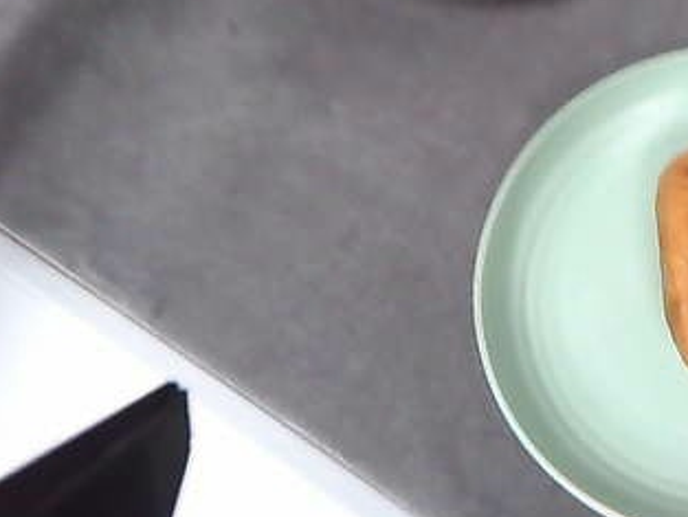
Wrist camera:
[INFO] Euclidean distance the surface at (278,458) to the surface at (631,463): 0.161 metres
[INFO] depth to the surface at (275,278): 0.491 metres
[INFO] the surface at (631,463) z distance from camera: 0.384 metres
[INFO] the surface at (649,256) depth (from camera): 0.404 metres
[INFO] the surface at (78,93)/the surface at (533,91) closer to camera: The surface at (533,91)
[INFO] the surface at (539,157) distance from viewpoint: 0.422 metres
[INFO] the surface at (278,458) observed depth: 0.463 metres
